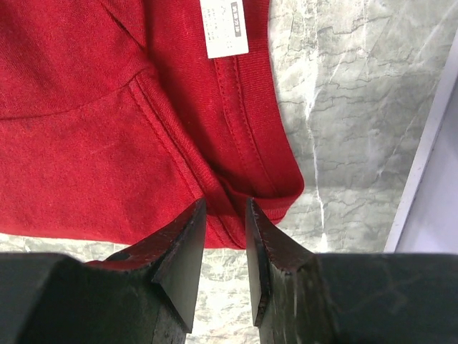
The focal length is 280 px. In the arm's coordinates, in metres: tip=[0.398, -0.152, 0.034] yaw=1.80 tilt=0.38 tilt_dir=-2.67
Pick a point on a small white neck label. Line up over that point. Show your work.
Small white neck label: pixel (223, 17)
Where the gripper would land: (225, 201)
Offset right in the picture ≈ 0.001 m
Offset up in the picture ≈ 0.088 m
Picture right, in the arm's axes = (cos(yaw), sin(yaw)) = (cos(1.80), sin(1.80)) = (-0.227, 0.974)
Picture up, in the arm's axes = (-sin(yaw), cos(yaw)) = (-0.974, -0.227)
Move = offset right × picture right + offset up × picture up = 0.001 × (-0.227, 0.974) + 0.088 × (-0.974, -0.227) = (-0.086, -0.019) m
New position = tip + move = (0.398, -0.152) + (-0.086, -0.019) = (0.312, -0.171) m
Length of the move = √((-0.086)² + (-0.019)²) = 0.088 m
Already lined up (within 0.02 m)? 0.088 ≥ 0.02, so no
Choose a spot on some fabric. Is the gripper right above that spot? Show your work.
Fabric: pixel (124, 127)
Where the gripper would land: (225, 201)
Offset right in the picture ≈ -0.051 m
Offset up in the picture ≈ 0.040 m
Picture right, in the arm's axes = (cos(yaw), sin(yaw)) = (cos(1.80), sin(1.80)) = (-0.227, 0.974)
Picture up, in the arm's axes = (-sin(yaw), cos(yaw)) = (-0.974, -0.227)
Move = offset right × picture right + offset up × picture up = -0.051 × (-0.227, 0.974) + 0.040 × (-0.974, -0.227) = (-0.027, -0.059) m
New position = tip + move = (0.398, -0.152) + (-0.027, -0.059) = (0.371, -0.211) m
Length of the move = √((-0.027)² + (-0.059)²) = 0.065 m
Lined up (within 0.02 m)? 0.065 ≥ 0.02, so no
